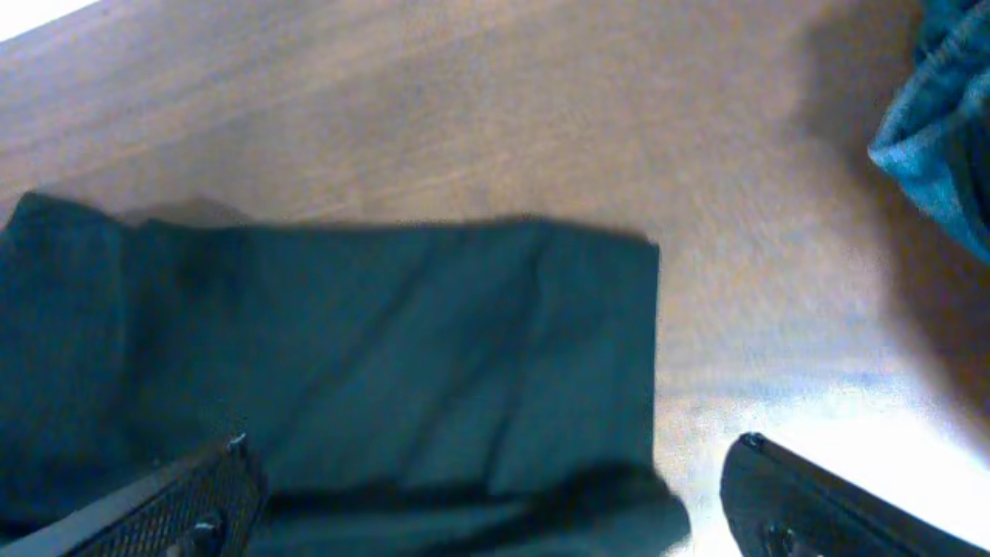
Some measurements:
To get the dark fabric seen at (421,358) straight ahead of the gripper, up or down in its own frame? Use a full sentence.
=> For pointing at the dark fabric seen at (421,358), the required vertical shift in gripper coordinates is down.
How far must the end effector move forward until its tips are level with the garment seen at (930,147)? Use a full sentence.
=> The remaining forward travel before the fingers are even with the garment seen at (930,147) is 6.7 inches.
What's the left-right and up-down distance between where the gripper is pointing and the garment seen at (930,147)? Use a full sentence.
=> The alignment correction needed for the garment seen at (930,147) in the gripper's frame is 8.2 inches right and 1.1 inches up.
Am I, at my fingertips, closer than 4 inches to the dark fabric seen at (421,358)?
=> No
